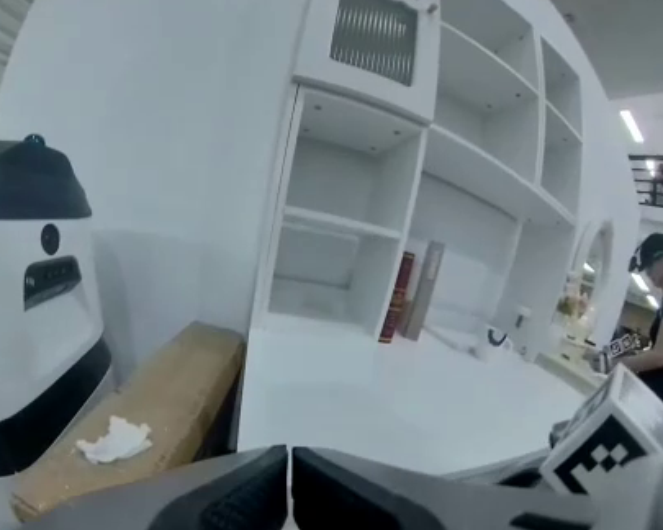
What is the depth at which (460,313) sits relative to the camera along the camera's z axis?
0.932m

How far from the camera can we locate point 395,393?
364 millimetres

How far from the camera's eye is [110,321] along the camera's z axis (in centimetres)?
61.2

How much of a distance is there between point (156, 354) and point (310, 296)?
1.522 feet

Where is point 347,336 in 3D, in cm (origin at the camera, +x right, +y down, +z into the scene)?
(4.1, 16.4, 56.4)

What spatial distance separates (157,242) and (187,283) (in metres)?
0.155

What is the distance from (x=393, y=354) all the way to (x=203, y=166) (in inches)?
28.00

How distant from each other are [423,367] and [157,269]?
30.41 inches

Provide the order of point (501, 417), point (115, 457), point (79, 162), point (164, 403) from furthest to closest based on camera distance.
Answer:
1. point (79, 162)
2. point (501, 417)
3. point (164, 403)
4. point (115, 457)

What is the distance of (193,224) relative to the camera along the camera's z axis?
0.664 m

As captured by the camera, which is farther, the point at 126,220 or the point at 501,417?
the point at 126,220

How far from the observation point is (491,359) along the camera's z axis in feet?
2.099

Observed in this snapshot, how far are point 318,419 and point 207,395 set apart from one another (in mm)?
231

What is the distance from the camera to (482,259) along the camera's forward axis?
0.939 m

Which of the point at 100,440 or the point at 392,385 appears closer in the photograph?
the point at 100,440

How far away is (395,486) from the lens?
5.6 centimetres

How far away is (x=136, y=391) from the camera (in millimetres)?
289

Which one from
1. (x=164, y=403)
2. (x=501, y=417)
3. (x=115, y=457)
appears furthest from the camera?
(x=501, y=417)

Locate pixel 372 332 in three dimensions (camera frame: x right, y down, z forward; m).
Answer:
(0.101, 0.159, 0.579)

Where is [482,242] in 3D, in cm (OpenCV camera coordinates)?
(57.8, -10.3, 92.8)

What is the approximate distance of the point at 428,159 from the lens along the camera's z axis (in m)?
0.716

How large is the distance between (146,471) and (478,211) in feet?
3.759

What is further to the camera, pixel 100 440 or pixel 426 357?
pixel 426 357
